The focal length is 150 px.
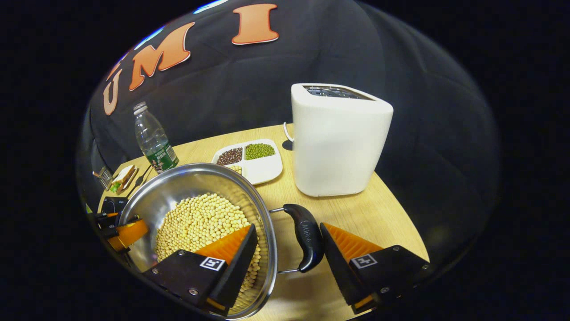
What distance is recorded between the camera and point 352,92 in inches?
7.21

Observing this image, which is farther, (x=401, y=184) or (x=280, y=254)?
(x=401, y=184)

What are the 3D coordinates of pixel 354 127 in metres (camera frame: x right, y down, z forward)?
(0.066, -0.040, 0.121)

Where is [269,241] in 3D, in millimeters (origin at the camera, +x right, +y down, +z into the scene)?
(-13, 70, 97)

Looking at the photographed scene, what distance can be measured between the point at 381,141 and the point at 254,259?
0.671 feet

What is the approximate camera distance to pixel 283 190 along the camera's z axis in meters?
0.220

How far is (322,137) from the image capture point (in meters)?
0.133

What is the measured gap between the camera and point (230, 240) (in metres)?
0.102

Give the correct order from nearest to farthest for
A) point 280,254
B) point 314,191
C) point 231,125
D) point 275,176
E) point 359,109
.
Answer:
1. point 359,109
2. point 280,254
3. point 314,191
4. point 275,176
5. point 231,125

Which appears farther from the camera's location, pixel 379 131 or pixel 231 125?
pixel 231 125

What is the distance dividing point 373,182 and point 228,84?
20.14 inches

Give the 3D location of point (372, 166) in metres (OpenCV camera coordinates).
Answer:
(0.109, 0.004, 0.156)

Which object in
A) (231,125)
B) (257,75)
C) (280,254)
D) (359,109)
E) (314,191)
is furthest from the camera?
(231,125)

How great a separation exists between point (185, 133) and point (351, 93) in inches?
22.89

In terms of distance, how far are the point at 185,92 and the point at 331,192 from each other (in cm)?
55.5

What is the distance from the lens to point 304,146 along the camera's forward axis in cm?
14.9

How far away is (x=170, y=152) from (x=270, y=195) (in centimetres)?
20.8

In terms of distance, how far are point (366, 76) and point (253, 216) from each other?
0.619m

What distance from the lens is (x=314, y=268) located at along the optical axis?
11.5 centimetres

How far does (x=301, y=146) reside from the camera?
15.3 centimetres

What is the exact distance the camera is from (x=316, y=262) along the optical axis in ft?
0.292

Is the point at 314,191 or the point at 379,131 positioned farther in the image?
the point at 314,191

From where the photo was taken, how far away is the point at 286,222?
17.5cm
